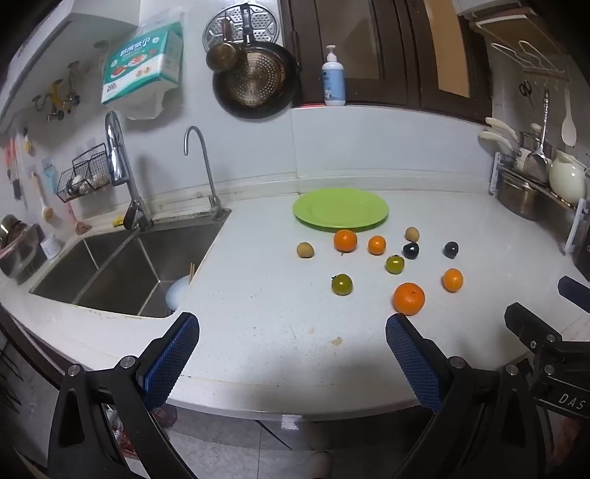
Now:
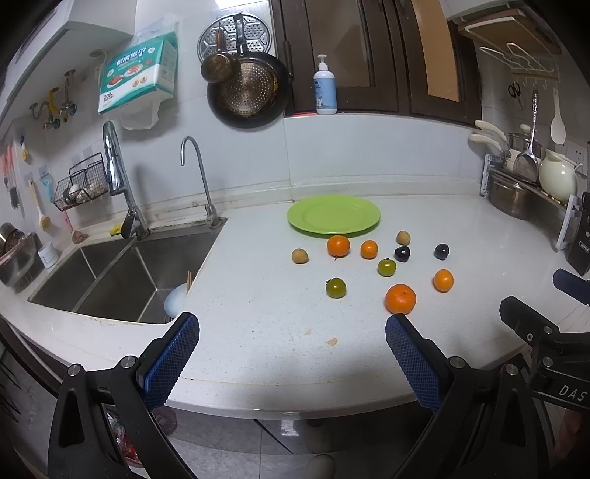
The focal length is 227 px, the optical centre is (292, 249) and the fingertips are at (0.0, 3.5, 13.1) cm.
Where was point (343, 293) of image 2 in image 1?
[349, 290]
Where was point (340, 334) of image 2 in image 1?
[345, 333]
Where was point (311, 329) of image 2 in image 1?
[314, 328]
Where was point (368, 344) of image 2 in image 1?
[373, 345]
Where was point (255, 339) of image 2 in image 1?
[256, 337]
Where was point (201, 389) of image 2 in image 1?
[198, 387]
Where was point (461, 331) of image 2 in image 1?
[468, 334]
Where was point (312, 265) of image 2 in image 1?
[318, 259]
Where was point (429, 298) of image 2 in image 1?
[438, 298]
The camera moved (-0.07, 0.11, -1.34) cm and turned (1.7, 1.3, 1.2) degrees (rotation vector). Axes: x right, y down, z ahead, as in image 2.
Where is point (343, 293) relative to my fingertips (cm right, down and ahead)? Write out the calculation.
Same point in image 1: (349, 290)
Lens distortion: small
With the camera's turn undone = (349, 290) rotated by (-1.7, -1.3, -1.2) degrees = (345, 296)
Disparity in y = 296 - 293 = 3 px, too small to triangulate
Depth: about 30.3 cm
Right of the camera: about 7.0 cm
Down from the camera: about 6.0 cm
From the fingertips = (right, down, depth) - fingertips = (7.0, 6.0, 30.3) - (0.0, 3.5, 13.1) = (7.0, 2.5, 17.2) cm
Is that point where the fingertips would close? no
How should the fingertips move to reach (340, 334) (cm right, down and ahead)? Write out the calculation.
Same point in image 1: (345, 333)
Lens distortion: small
With the camera's turn undone = (345, 333) rotated by (-1.7, -1.3, -1.2) degrees = (342, 339)
Disparity in y = 339 - 334 = 5 px, too small to triangulate
Depth: about 25.5 cm
Right of the camera: about 5.8 cm
Down from the camera: about 10.1 cm
From the fingertips = (right, down, depth) - fingertips = (5.8, 10.1, 25.5) - (0.0, 3.5, 13.1) = (5.8, 6.6, 12.4) cm
Is that point where the fingertips would close? no
